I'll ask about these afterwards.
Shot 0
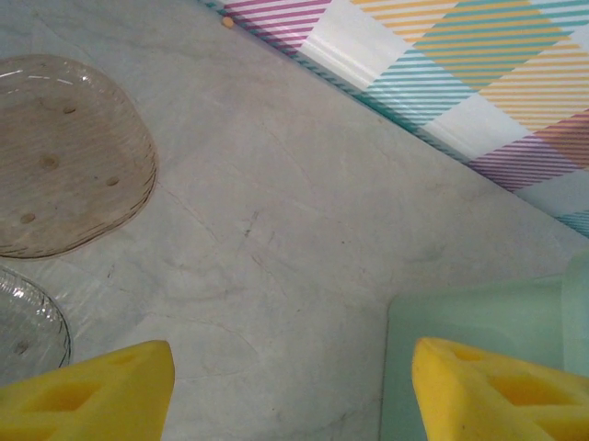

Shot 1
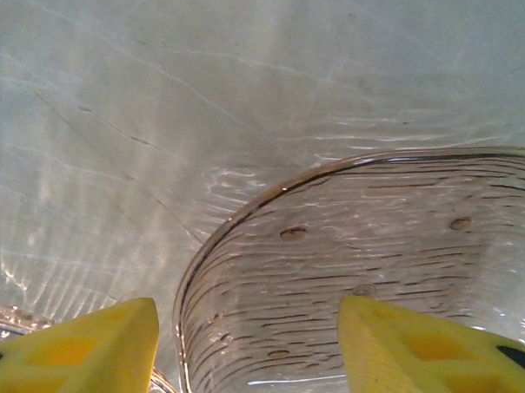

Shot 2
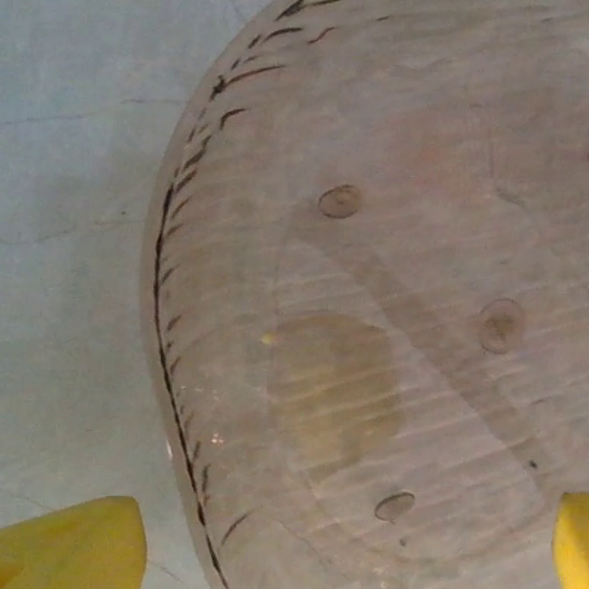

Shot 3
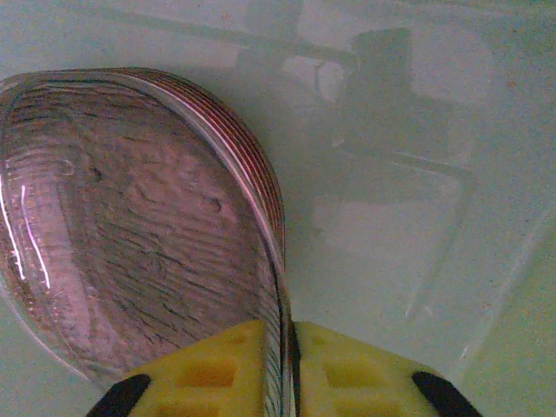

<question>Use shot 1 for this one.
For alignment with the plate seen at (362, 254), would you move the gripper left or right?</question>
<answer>right</answer>
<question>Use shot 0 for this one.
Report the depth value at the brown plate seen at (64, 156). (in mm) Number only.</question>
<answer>276</answer>
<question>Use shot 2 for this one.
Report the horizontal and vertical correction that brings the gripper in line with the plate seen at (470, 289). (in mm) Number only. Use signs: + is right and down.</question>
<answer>(27, -21)</answer>
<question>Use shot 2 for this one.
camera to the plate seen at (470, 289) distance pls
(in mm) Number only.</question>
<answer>125</answer>
